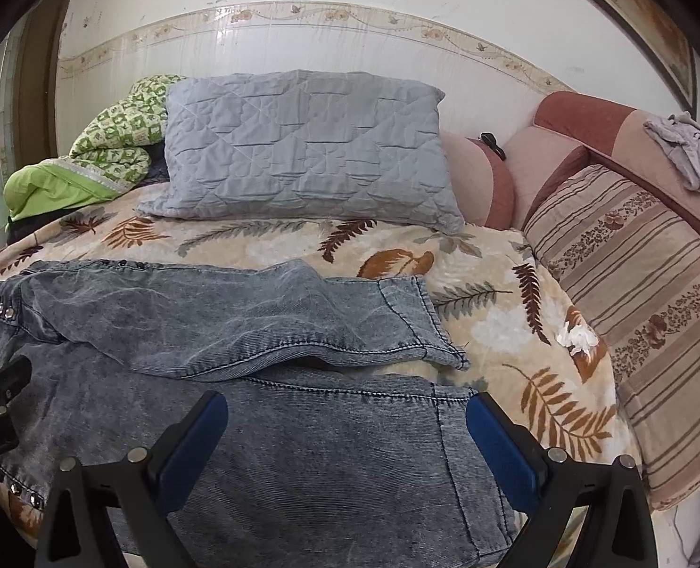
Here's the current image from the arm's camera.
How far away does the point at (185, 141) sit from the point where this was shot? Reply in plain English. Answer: Looking through the camera, the point at (185, 141) is about 46.0 cm away.
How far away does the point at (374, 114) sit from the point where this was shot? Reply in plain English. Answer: Looking through the camera, the point at (374, 114) is about 52.6 cm away.
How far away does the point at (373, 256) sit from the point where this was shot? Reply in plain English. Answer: Looking through the camera, the point at (373, 256) is about 45.9 cm away.
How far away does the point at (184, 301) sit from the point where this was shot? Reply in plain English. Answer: Looking through the camera, the point at (184, 301) is about 30.1 cm away.
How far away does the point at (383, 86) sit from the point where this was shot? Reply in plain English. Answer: Looking through the camera, the point at (383, 86) is about 53.4 cm away.
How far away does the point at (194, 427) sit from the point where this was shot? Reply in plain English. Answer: Looking through the camera, the point at (194, 427) is about 7.6 cm away.
